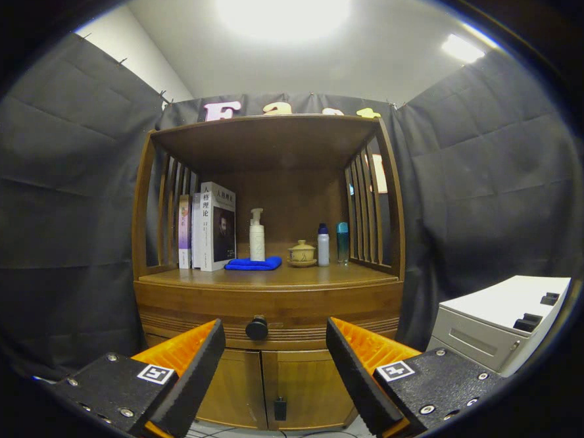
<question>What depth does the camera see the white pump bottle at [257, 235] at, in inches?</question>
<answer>24.4 inches</answer>
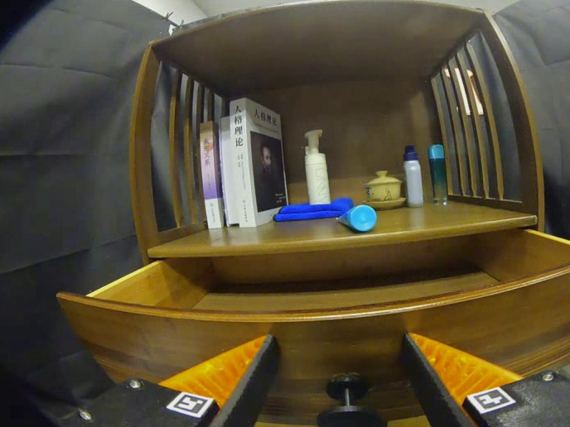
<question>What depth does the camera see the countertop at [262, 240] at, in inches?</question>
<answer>13.5 inches</answer>
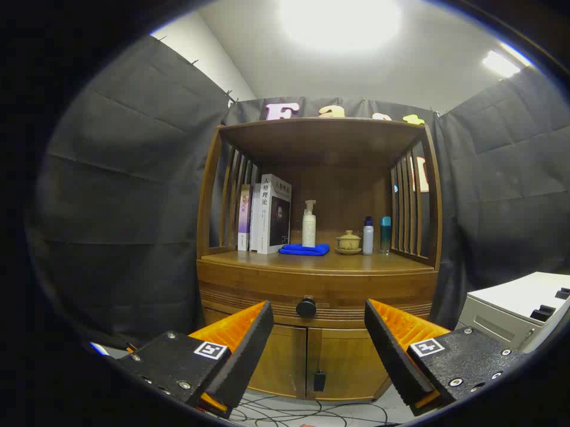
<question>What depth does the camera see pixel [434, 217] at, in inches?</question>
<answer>12.6 inches</answer>
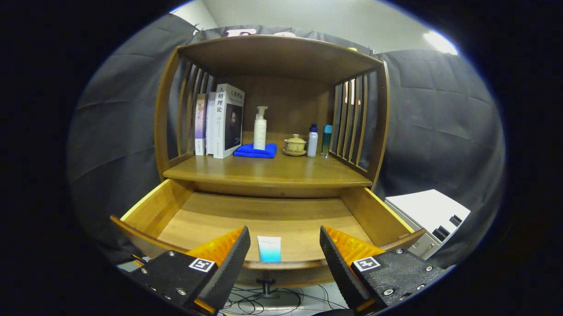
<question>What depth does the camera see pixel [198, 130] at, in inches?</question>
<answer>17.3 inches</answer>
